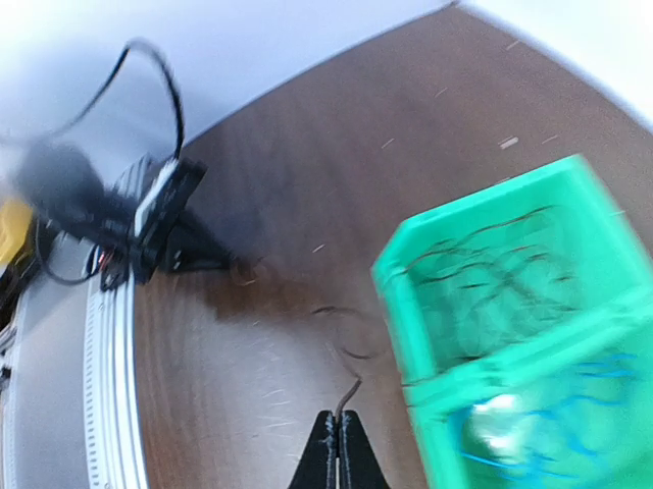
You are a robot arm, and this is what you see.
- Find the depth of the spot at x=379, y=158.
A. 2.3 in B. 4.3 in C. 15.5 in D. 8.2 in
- C
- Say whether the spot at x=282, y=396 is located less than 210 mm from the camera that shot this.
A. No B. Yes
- A
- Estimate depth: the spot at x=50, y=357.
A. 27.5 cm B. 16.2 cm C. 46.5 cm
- C
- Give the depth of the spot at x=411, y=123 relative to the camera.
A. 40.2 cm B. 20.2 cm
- A
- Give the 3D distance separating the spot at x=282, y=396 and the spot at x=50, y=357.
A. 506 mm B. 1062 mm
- A
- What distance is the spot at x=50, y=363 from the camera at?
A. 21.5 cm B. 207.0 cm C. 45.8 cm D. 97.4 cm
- C
